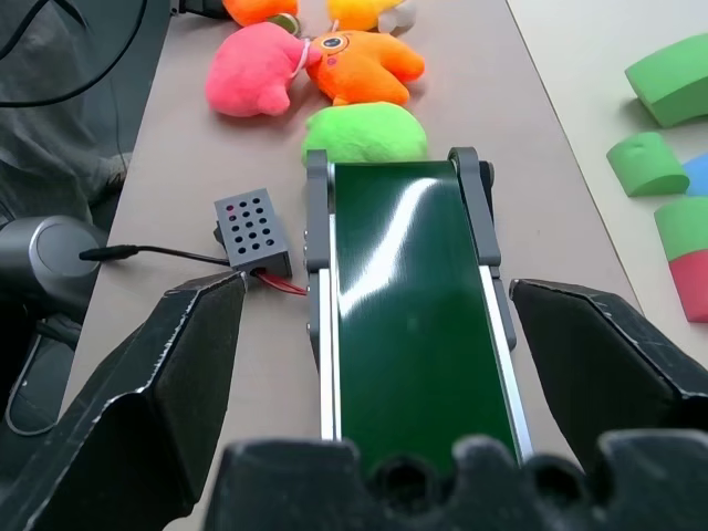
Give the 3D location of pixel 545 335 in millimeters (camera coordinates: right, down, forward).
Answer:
(40, 15, 89)

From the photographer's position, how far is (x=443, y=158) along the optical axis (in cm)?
38.2

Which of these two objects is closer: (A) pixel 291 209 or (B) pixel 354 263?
(B) pixel 354 263

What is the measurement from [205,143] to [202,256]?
13.9cm

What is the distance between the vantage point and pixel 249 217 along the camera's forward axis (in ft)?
1.014

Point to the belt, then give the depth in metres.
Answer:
[409, 321], 0.232 metres

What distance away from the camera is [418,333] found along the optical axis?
0.229 m

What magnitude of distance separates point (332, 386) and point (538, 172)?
0.273m

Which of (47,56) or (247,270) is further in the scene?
(47,56)

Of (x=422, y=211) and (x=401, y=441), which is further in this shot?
(x=422, y=211)

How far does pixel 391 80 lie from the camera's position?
390mm

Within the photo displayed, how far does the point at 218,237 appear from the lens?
1.018 ft

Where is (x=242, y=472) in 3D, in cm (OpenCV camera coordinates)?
(-1.1, 2.2, 4.5)

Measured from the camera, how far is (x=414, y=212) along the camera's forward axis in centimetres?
27.3

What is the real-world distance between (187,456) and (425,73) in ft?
1.485

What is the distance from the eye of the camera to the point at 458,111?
417 millimetres

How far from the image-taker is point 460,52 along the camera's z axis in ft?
1.532

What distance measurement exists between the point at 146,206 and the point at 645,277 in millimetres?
385
